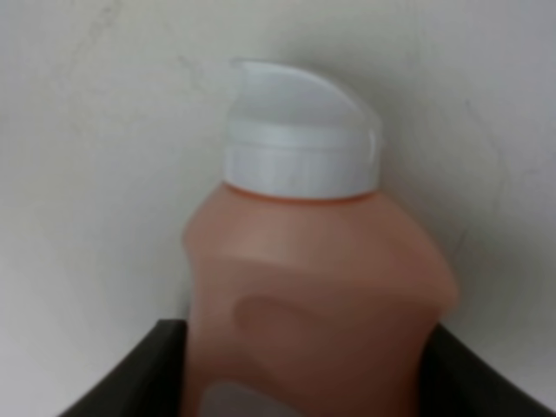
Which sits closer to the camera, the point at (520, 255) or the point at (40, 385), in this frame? The point at (40, 385)
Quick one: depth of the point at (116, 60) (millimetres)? Around 112mm
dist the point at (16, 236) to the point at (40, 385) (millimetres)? Around 48mm
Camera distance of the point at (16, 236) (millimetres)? Around 125mm
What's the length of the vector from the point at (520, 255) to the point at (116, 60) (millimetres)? Around 99mm
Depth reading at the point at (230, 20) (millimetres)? Around 110mm
